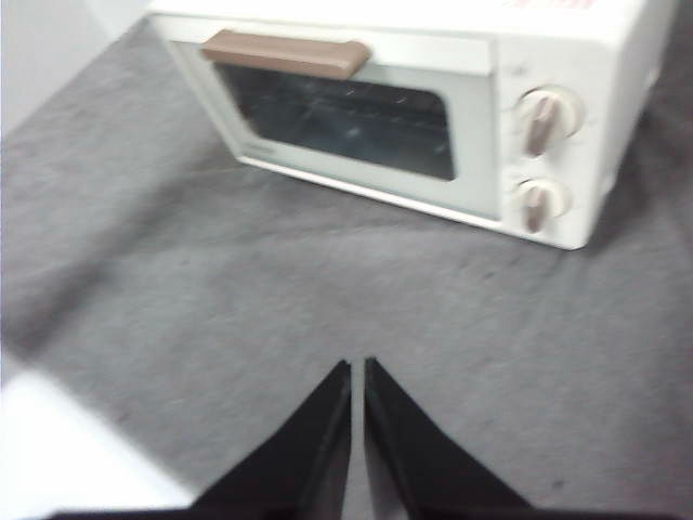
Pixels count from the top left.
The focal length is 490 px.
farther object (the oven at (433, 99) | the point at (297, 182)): point at (297, 182)
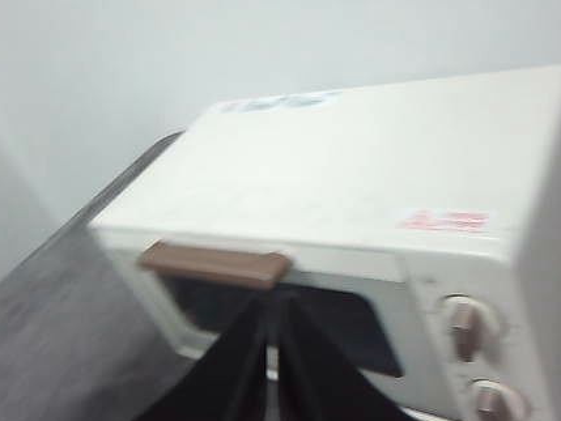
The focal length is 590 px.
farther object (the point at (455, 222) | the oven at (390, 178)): oven at (390, 178)
